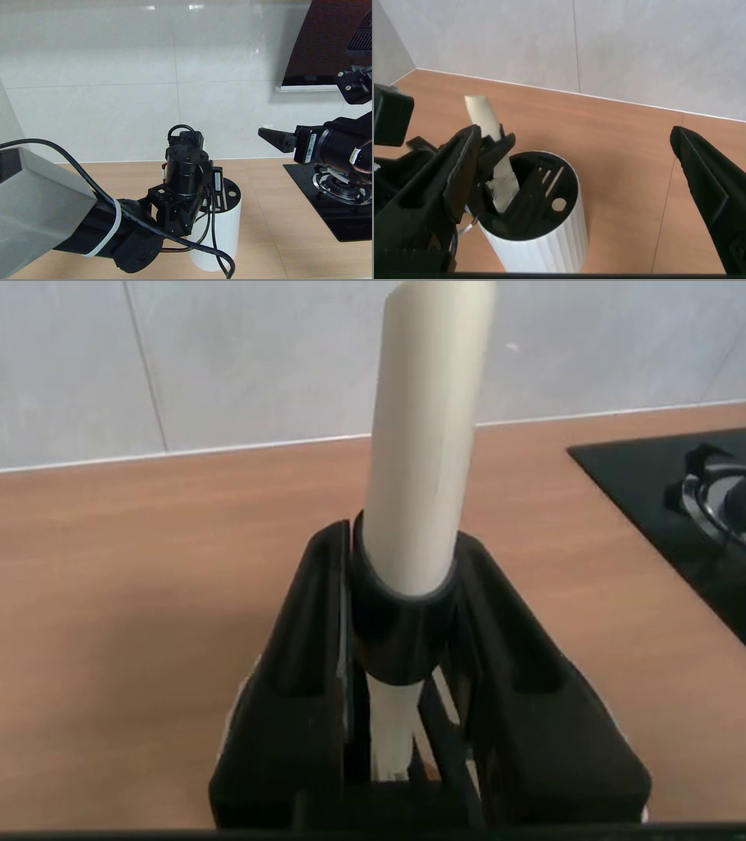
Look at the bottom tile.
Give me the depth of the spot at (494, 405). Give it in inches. 28.3in from the camera.
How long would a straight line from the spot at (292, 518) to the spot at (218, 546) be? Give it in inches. That's roughly 3.3in.
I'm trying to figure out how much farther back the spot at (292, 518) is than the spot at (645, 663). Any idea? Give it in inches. About 2.9in.
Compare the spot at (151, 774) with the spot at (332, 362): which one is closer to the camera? It's the spot at (151, 774).
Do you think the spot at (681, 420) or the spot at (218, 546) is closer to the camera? The spot at (218, 546).
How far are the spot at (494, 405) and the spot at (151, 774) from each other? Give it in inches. It comes to 24.3in.
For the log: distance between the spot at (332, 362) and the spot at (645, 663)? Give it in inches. My estimate is 18.4in.
